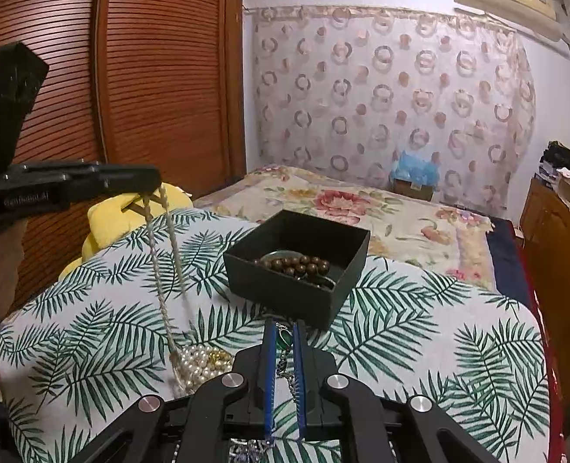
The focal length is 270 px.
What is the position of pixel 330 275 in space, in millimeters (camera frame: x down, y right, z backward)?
(55, 58, -332)

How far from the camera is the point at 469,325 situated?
0.798 ft

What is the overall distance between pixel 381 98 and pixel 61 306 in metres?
2.140

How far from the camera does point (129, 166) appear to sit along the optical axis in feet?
0.497

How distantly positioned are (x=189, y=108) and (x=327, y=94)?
1243 millimetres

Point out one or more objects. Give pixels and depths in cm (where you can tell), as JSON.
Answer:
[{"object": "leaf-print cloth", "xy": [417, 352], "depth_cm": 22.3}, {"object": "green pendant", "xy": [285, 339], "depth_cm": 24.6}, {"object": "wooden wardrobe", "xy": [112, 78], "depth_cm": 70.3}, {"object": "floral bed", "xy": [373, 213], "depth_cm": 116.5}, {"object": "black open box", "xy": [299, 291], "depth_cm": 24.5}, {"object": "brown bead bracelet", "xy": [299, 266]}]

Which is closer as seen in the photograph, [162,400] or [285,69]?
[162,400]

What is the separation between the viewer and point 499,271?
76.5 cm

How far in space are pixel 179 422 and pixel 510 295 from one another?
3.272ft

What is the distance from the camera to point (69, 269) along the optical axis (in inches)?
23.92

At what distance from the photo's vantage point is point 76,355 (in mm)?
210

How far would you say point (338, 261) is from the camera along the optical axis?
346mm

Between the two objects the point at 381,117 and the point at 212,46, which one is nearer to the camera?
the point at 212,46

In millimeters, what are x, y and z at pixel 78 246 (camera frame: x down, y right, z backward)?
(29, -758, -774)

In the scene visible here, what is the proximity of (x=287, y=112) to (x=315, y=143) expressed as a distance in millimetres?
360

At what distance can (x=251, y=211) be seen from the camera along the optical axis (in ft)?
3.685

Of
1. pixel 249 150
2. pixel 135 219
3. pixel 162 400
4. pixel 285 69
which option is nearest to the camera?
pixel 162 400

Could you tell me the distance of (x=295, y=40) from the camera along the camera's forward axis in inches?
71.01
